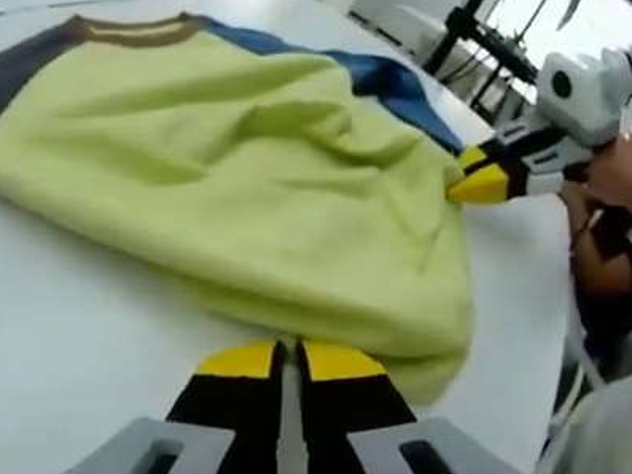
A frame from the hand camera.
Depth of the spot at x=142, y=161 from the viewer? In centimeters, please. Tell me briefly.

Approximately 14.5 centimeters.

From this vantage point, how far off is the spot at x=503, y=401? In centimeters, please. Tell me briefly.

The spot at x=503, y=401 sits about 16.8 centimeters away.

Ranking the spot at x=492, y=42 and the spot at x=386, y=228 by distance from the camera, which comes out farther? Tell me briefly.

It's the spot at x=492, y=42.

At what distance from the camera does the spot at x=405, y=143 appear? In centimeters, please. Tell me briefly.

24.2 centimeters, roughly.

